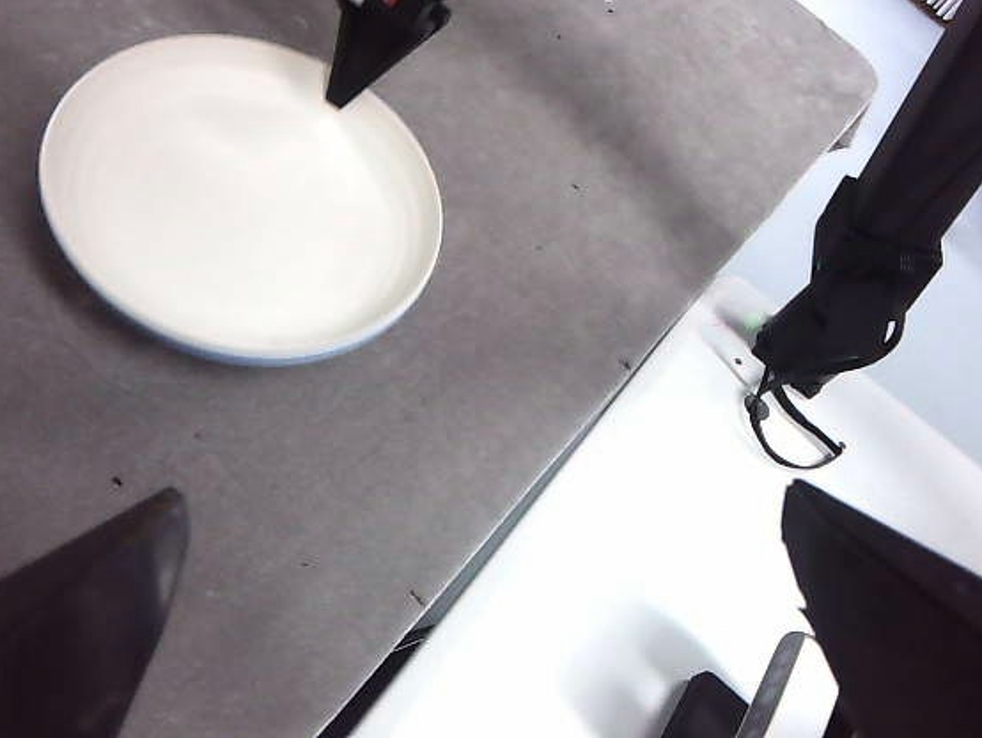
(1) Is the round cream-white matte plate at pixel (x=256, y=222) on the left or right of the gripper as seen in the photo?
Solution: Left.
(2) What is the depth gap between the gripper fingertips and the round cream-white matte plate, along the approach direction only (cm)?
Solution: 37.1 cm.
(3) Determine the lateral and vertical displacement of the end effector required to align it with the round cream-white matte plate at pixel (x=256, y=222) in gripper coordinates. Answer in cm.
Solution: 14.2 cm to the left, then 4.8 cm down.
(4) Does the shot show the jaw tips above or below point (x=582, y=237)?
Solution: Below.
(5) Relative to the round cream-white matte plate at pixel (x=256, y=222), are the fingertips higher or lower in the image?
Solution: Lower.
